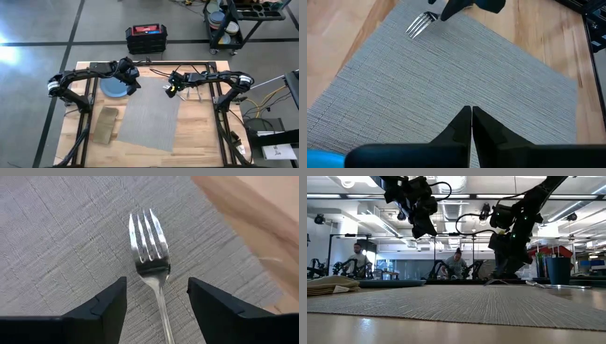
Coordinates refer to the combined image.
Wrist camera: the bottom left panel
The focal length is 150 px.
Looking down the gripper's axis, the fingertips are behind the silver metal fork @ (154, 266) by 16 millimeters.
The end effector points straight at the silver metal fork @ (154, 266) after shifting 6 millimeters to the left and 8 millimeters up.
